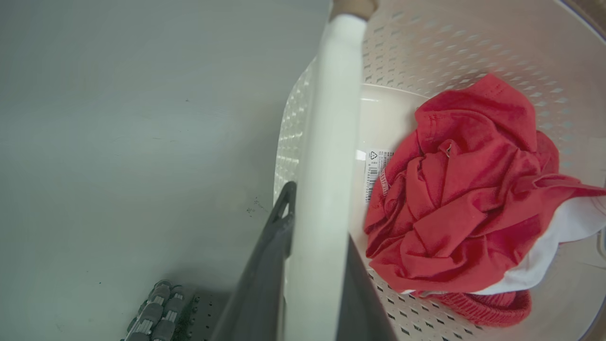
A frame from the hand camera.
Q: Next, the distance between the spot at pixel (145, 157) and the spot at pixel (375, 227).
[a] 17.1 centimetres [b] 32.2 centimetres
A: b
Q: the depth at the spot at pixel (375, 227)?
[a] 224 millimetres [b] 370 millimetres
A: a
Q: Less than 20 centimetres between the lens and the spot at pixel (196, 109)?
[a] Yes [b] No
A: b
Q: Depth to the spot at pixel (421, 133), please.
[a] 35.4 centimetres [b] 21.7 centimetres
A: b
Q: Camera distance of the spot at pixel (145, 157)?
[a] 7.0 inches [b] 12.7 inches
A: b
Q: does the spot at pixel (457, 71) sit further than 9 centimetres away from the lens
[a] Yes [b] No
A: a
